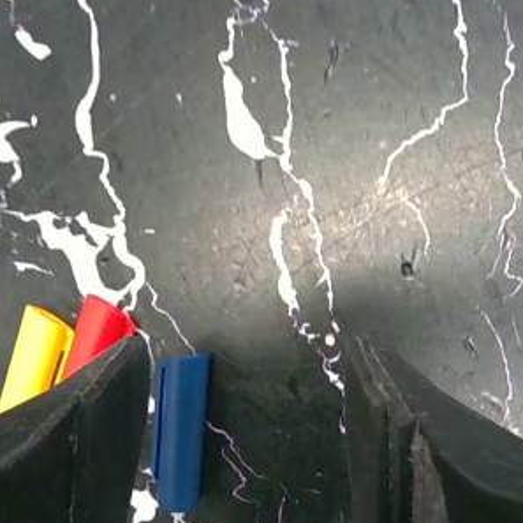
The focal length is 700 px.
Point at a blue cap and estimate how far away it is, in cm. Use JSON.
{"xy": [182, 379], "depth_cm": 18.1}
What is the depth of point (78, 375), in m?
0.115
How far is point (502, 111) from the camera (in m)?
0.184
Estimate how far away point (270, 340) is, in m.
0.188
